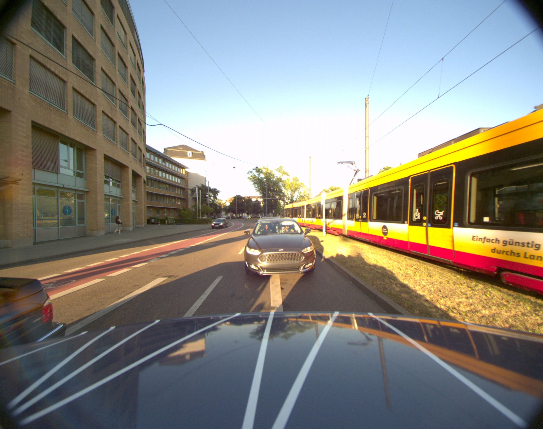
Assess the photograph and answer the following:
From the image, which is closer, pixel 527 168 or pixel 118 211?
pixel 527 168

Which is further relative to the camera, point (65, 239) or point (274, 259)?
point (65, 239)

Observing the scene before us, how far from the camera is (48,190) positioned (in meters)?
11.9

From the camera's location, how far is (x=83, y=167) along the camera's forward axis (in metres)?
14.6

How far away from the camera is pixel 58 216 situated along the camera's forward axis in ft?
40.9

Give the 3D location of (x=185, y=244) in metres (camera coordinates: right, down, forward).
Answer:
(-5.45, 1.78, 11.94)

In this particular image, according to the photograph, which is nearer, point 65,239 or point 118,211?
point 65,239

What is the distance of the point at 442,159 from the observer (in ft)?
16.1

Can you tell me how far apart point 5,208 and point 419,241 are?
1795cm

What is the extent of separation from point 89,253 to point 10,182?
4.95m

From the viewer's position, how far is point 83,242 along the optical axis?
12.2 metres

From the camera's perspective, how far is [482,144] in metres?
3.98

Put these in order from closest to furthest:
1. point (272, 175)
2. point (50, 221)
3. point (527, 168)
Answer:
1. point (527, 168)
2. point (50, 221)
3. point (272, 175)

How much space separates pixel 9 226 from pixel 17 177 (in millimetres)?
2453

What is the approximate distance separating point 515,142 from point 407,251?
3.66 meters

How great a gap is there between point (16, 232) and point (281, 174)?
2778 inches

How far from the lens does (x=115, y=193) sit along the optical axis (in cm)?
1886

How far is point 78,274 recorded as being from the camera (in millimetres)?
5956

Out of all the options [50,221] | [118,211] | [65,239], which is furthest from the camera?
[118,211]

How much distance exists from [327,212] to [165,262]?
37.4 ft

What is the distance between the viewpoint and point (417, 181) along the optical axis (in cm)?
574

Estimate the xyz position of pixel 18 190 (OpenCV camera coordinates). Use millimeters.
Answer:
(-12902, -1324, 9677)

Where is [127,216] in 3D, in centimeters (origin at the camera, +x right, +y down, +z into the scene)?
(-1531, -6, 2019)
